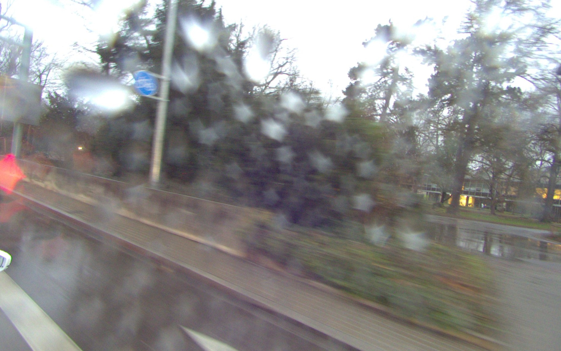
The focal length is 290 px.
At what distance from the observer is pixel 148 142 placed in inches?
370

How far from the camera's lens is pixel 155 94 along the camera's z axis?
24.2ft

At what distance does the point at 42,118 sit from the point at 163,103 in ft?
46.0

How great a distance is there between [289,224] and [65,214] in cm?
537

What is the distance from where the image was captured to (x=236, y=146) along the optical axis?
261 inches

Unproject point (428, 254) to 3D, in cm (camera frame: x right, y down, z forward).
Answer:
(310, 145, 610)

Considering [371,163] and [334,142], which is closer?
[334,142]

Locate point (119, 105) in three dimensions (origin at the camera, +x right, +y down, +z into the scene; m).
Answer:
(-6.01, -2.78, 10.70)

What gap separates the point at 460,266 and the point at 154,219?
6337 millimetres

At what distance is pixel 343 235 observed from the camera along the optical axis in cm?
496

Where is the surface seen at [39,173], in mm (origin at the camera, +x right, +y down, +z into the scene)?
(-8784, -332, 10443)

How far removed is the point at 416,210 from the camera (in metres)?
6.80

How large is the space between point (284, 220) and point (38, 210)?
20.8 feet

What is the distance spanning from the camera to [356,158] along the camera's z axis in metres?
5.98

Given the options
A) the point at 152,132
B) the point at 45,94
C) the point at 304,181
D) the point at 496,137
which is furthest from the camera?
the point at 496,137

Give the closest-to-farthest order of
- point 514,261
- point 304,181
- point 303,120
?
point 303,120, point 304,181, point 514,261

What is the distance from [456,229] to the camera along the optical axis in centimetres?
2735

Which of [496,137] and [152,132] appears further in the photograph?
[496,137]

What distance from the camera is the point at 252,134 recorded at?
622 centimetres

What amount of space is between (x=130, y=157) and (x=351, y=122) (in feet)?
30.6

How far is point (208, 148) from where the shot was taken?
30.5 ft

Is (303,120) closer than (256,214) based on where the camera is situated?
Yes

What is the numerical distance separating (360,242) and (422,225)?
11.4ft
